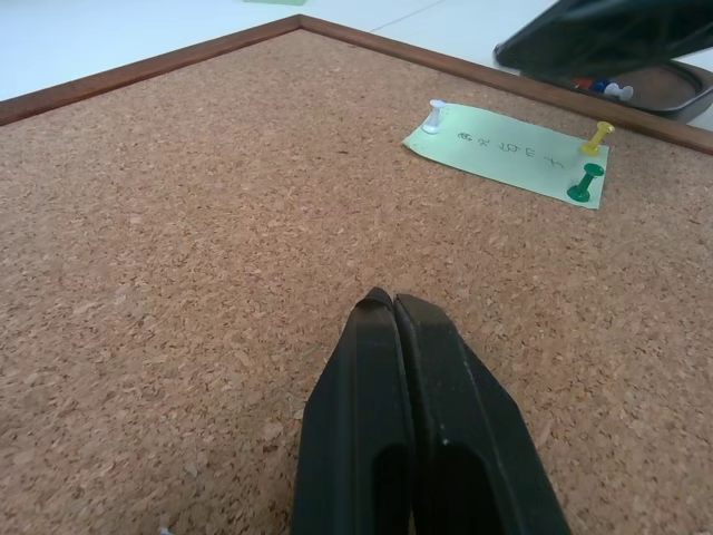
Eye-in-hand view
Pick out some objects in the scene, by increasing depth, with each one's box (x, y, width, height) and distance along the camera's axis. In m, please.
- cork board: [0, 31, 713, 504]; 0.129 m
- green push pin: [567, 163, 38, 40]; 0.156 m
- green paper note: [403, 104, 205, 104]; 0.173 m
- yellow push pin: [580, 121, 35, 35]; 0.180 m
- white push pin: [421, 99, 26, 35]; 0.188 m
- white push pin: [604, 84, 30, 17]; 0.215 m
- metal tray: [521, 60, 192, 63]; 0.239 m

